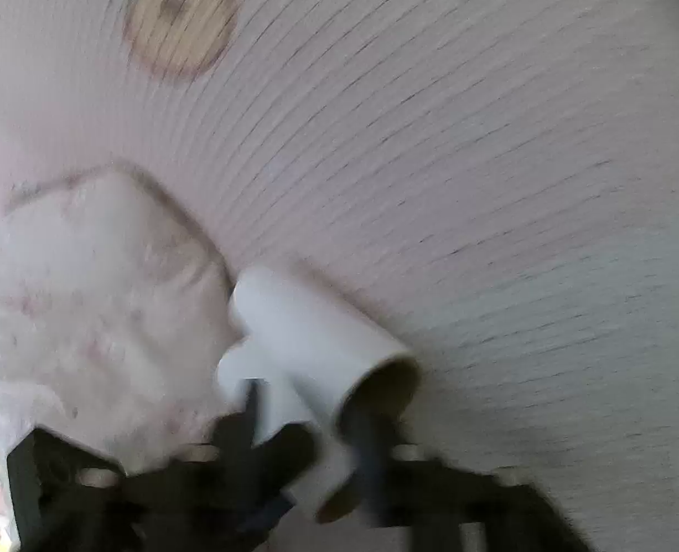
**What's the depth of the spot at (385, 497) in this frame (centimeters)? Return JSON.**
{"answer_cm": 6.6}

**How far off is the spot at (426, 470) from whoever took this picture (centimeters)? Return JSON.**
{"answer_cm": 7.2}

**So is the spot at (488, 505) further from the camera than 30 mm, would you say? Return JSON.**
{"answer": true}

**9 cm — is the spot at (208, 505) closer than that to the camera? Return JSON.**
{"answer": true}

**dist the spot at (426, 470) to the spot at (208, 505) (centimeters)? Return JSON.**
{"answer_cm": 5.2}

